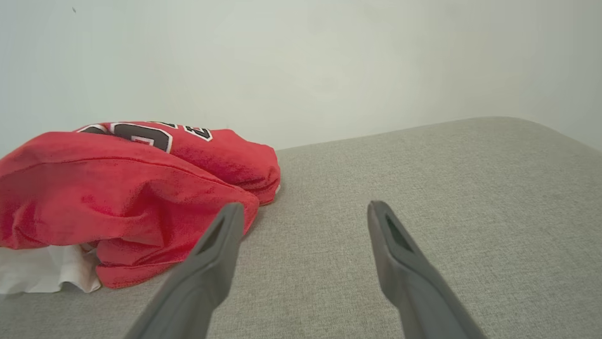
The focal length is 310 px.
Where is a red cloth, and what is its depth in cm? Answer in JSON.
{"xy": [85, 187], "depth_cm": 21.0}
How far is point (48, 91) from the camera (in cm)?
55.8
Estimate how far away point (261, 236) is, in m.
0.278
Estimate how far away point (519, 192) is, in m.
0.286
